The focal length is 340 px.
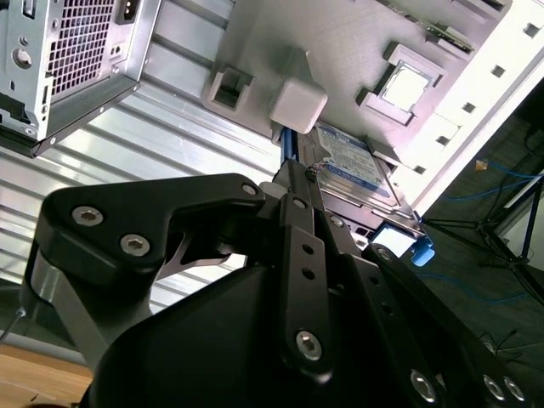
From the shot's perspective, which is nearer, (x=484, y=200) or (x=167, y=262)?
(x=167, y=262)

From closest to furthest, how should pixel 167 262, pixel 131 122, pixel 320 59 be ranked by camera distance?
pixel 167 262
pixel 320 59
pixel 131 122

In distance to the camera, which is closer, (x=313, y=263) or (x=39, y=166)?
(x=313, y=263)

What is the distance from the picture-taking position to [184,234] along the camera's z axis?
3.87 inches

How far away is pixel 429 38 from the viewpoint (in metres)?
0.298

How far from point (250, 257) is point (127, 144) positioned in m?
0.317

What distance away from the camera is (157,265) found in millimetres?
72

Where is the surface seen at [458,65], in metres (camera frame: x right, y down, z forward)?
(0.177, -0.129, 0.314)

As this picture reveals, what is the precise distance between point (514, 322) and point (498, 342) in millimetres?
162

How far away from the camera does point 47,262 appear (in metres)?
0.073

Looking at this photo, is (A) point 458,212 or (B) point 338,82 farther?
(A) point 458,212

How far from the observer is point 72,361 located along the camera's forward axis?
922 millimetres

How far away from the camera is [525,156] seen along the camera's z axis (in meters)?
1.235

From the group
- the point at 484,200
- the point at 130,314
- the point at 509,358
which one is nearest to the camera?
the point at 130,314

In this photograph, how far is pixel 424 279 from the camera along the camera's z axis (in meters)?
1.539

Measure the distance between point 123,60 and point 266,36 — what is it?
135 millimetres

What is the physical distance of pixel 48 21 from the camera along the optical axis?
15.7 cm

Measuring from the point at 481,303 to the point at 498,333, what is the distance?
284 mm

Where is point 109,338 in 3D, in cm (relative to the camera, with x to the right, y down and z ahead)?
(-3.2, 2.7, 6.5)

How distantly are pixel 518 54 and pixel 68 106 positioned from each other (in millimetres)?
391

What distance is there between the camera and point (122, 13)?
259 mm

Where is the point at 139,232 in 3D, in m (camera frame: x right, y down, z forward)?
(-0.030, 0.007, 0.076)

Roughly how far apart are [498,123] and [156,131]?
363 mm
